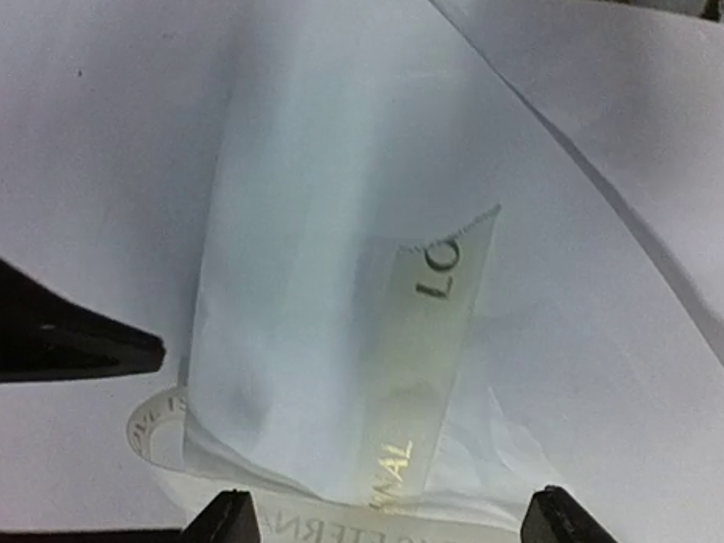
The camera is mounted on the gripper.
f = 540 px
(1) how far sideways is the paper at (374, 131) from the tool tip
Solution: 0.6 centimetres to the left
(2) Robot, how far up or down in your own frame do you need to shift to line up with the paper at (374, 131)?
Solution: 5.2 centimetres up
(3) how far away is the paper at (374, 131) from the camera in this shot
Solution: 14.2 centimetres
